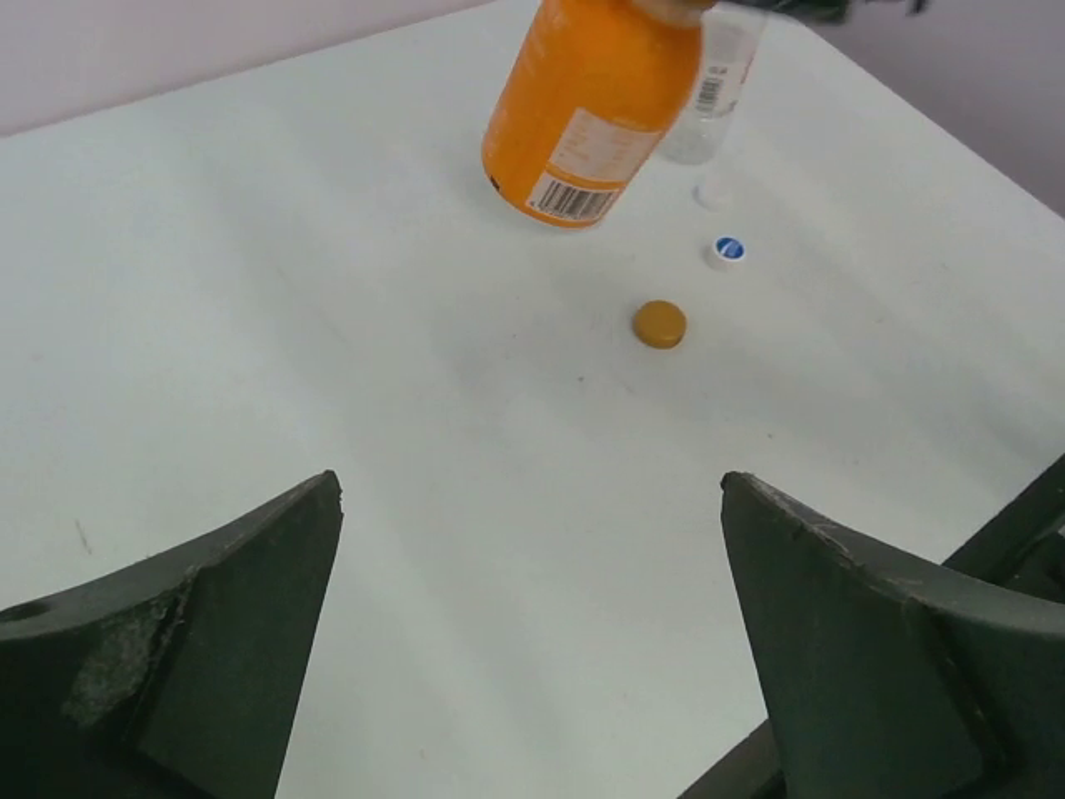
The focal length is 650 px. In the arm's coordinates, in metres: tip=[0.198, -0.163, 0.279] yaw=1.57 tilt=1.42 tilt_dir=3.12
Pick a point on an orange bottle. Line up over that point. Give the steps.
Orange bottle: at (604, 70)
Spot straight below the gripper: (494, 671)
Gap right in the image ≈ 0.024 m
Gap up in the image ≈ 0.145 m
Image right, in the arm's axes = (cos(yaw), sin(yaw)) = (cos(1.57), sin(1.57)) = (0.001, 1.000)
Image up, in the arm's axes = (-sin(yaw), cos(yaw)) = (-1.000, 0.001)
Move = gap right × image right + gap up × image up = 0.024 × (0.001, 1.000) + 0.145 × (-1.000, 0.001) = (-0.145, 0.024) m
Target = tip + move = (0.198, -0.163) + (-0.145, 0.024) = (0.053, -0.139) m
Distance to move = √((-0.145)² + 0.024²) = 0.147 m
Lined up to begin with (within 0.02 m)? 0.147 ≥ 0.02, so no
